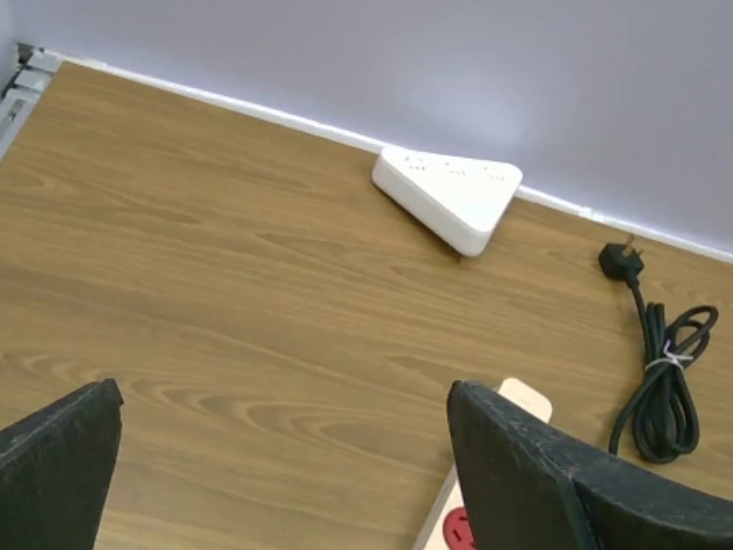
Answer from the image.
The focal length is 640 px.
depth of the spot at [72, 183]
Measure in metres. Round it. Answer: 0.53
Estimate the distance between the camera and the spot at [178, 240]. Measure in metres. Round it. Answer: 0.53
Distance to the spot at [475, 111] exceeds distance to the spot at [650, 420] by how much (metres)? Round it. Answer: 0.09
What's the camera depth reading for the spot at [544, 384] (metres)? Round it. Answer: 0.56
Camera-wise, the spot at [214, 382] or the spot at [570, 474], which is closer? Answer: spot at [570, 474]
